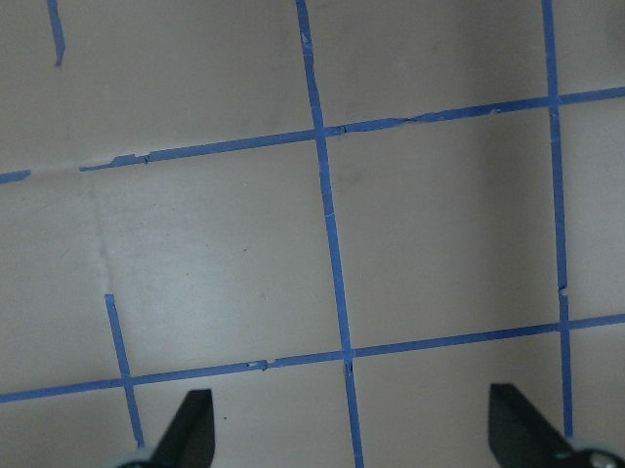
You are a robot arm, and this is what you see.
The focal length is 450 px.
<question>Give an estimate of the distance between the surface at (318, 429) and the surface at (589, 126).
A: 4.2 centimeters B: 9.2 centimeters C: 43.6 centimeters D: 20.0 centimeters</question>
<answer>C</answer>
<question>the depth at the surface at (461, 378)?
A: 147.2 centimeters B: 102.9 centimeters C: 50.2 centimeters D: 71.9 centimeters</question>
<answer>C</answer>
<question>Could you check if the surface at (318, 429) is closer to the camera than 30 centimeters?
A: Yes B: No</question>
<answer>B</answer>
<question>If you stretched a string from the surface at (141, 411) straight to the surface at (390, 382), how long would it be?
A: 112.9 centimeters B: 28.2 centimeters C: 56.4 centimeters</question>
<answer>B</answer>
